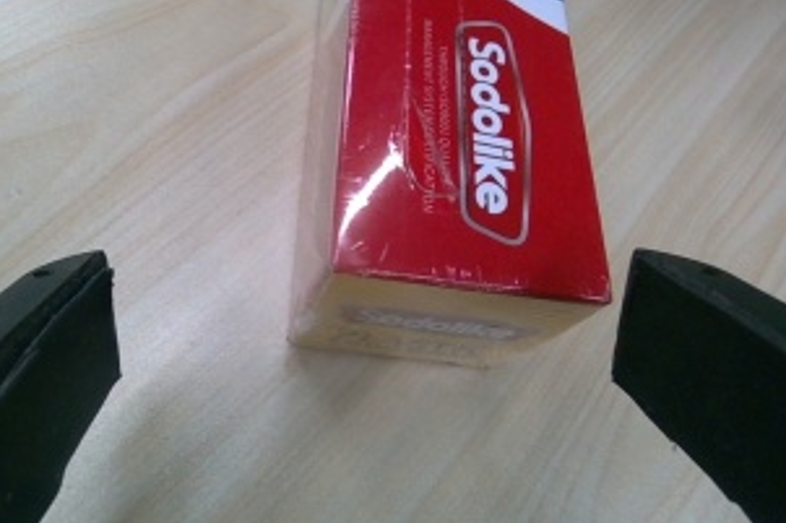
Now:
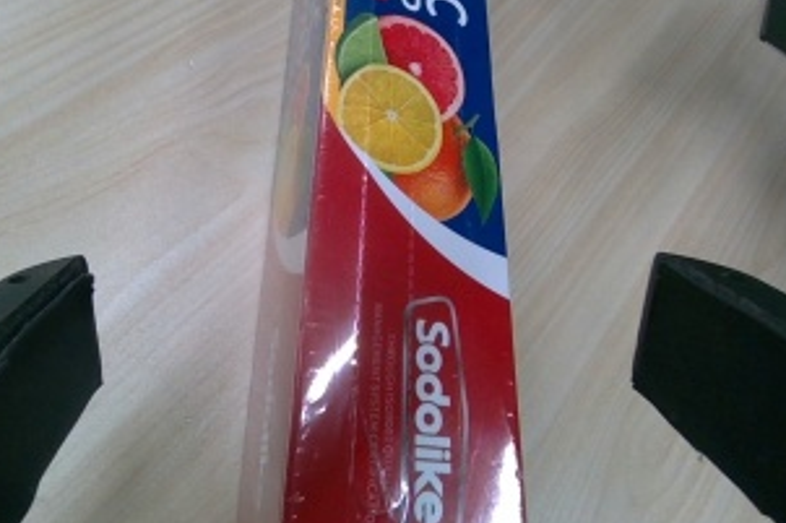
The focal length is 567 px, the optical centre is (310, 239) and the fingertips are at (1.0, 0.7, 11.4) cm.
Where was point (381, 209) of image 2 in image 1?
out of view
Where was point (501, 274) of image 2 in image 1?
[558, 13]
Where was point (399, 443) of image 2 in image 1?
[456, 137]
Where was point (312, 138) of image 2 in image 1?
out of view
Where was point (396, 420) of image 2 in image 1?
[453, 117]
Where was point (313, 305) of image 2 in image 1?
[360, 18]
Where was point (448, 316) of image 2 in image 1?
[503, 39]
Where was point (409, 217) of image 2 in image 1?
out of view
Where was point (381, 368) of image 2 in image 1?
[433, 72]
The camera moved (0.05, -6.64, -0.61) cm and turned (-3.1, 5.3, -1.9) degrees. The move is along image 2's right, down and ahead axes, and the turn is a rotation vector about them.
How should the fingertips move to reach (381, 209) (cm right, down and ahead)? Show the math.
Match in image 1: out of view, so can't triangulate
Depth by eye ≈ 13.4 cm
Right of the camera = (x − centre x) × depth / focal length = (381 − 310) × 13.4 / 567 = 1.7 cm
Down from the camera = (y − centre y) × depth / focal length = (209 − 239) × 13.4 / 567 = -0.7 cm
From the fingertips = (right, down, depth) − fingertips = (1.7, -0.7, 13.4) − (1.0, 0.7, 11.4) = (0.7, -1.4, 2.0) cm
Between the fingers? no
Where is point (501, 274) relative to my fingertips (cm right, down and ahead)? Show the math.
Match in image 1: (558, 13)
Lens distortion: small
With the camera's turn undone = (558, 13) rotated by (3.1, -5.3, 1.9) degrees = (510, -7)
Shift in y = -7 − 274 = -281 px
Pixels from centre = -7 − 239 = -246 px
Depth = (focal length × move down − pixels from centre × move ahead) / shift = (567 × (-6.64) − (-246) × (-0.61)) / (-281) = (-3764.88 − 150.06) / (-281) = -3914.94 / (-281) = 13.9 cm
Right of the camera = (x − centre x) × depth / focal length = (501 − 310) × 13.9 / 567 = 4.7 cm
Down from the camera = (y − centre y) × depth / focal length = (274 − 239) × 13.9 / 567 = 0.9 cm
From the fingertips = (right, down, depth) − fingertips = (4.7, 0.9, 13.9) − (1.0, 0.7, 11.4) = (3.7, 0.2, 2.5) cm
Between the fingers? no
